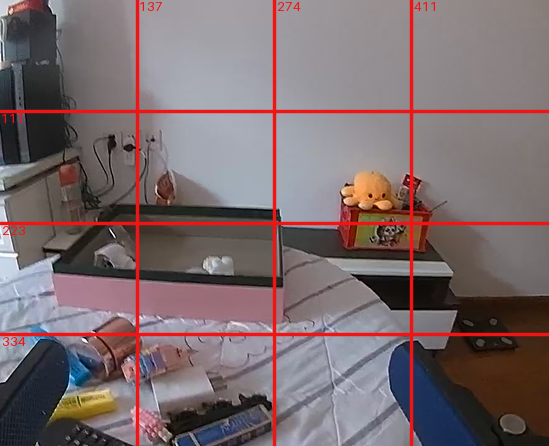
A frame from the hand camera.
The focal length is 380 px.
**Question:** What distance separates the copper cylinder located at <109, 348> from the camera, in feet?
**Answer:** 1.0

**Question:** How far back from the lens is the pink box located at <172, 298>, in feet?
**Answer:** 1.4

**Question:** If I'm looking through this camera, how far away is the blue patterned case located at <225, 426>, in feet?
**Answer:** 0.9

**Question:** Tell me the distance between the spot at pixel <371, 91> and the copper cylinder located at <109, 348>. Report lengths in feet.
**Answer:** 4.5

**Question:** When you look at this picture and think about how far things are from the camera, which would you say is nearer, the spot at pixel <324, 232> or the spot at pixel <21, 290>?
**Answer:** spot at pixel <21, 290>

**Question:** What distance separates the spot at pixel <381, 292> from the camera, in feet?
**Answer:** 4.2

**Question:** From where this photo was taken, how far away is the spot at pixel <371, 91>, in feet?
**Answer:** 4.7

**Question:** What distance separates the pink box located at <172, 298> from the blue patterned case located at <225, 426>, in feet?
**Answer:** 0.6

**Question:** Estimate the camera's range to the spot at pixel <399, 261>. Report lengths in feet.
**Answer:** 4.3

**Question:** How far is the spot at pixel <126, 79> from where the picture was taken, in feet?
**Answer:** 4.6

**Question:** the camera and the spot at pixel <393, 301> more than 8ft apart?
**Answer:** no

